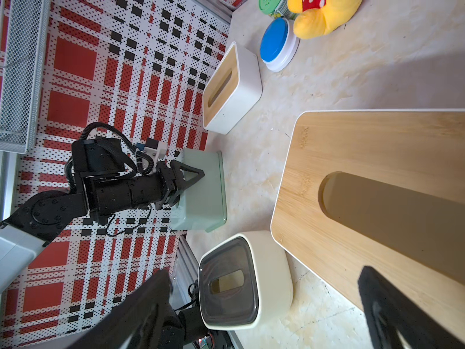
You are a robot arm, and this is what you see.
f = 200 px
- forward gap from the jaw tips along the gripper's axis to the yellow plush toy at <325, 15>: 26.0cm
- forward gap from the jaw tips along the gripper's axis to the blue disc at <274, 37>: 36.5cm
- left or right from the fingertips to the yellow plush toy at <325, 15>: right
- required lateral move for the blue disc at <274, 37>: right
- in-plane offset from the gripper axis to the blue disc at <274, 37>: right 2.3cm; up 13.4cm
